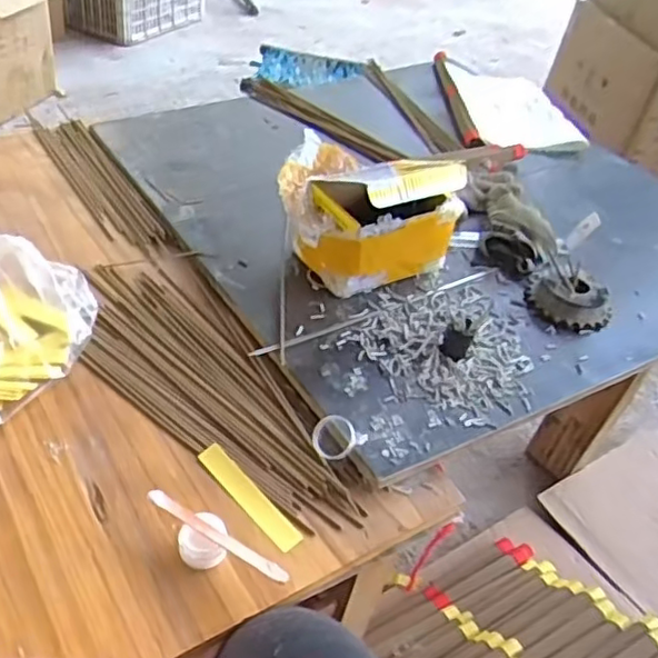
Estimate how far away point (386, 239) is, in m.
0.72
